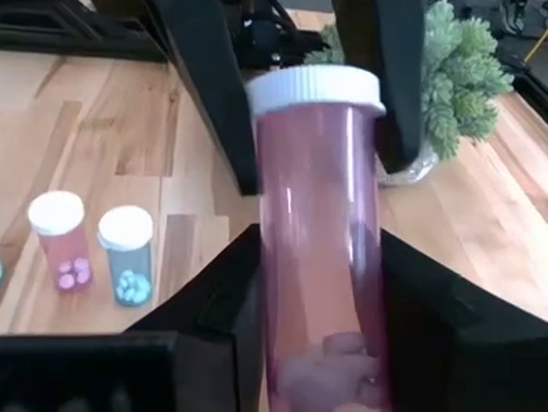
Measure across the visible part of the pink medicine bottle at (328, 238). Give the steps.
True size ~ 2.3 cm
Edges: (262, 240), (379, 237)
Size in the image = sqrt((379 - 262)**2 + (240 - 237)**2) = 117 px
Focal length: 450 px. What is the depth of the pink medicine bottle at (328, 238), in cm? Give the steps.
Distance = focal length * true size / size in the image = 450 * 2.3 / 117 = 8.8 cm
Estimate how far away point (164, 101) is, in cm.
42.2
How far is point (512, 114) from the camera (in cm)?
50.0
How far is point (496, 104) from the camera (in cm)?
50.9
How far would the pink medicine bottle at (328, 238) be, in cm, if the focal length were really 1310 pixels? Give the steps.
Distance = focal length * true size / size in the image = 1310 * 2.3 / 117 = 25.8 cm
